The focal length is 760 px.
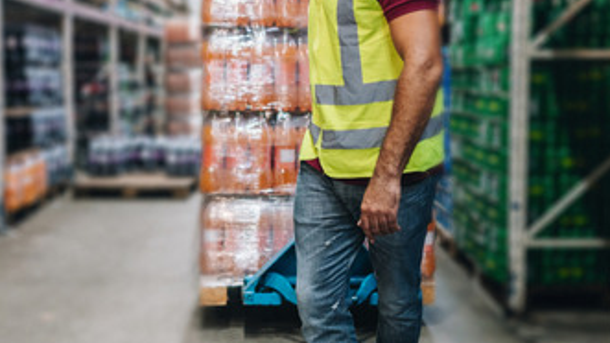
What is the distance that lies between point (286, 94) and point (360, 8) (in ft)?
0.32

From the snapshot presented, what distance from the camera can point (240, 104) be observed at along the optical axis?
668 millimetres

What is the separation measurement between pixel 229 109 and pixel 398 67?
0.15 metres

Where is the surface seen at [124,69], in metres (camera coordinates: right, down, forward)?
(-3.37, -1.91, 13.85)

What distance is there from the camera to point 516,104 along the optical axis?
560cm

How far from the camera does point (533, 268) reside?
599 centimetres

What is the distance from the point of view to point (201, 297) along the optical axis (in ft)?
2.13

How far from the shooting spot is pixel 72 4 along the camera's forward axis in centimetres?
1062

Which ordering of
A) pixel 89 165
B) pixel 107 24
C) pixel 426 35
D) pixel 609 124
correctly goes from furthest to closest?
1. pixel 107 24
2. pixel 89 165
3. pixel 609 124
4. pixel 426 35

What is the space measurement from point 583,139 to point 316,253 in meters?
5.57

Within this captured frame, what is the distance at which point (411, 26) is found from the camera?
63 centimetres

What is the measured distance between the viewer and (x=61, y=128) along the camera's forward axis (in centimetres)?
1067

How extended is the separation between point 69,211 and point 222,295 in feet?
30.9

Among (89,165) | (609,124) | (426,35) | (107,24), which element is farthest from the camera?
(107,24)

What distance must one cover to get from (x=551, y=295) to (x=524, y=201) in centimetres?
98

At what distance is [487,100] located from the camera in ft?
20.8

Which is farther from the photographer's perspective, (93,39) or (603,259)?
(93,39)

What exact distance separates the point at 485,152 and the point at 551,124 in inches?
29.0

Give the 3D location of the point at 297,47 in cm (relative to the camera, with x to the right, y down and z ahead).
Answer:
(-1, -11, 67)

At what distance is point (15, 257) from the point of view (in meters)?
7.27

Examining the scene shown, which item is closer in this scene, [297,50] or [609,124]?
[297,50]

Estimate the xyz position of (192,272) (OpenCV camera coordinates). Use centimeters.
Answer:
(-100, 87, 672)

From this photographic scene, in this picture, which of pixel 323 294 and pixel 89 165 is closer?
pixel 323 294
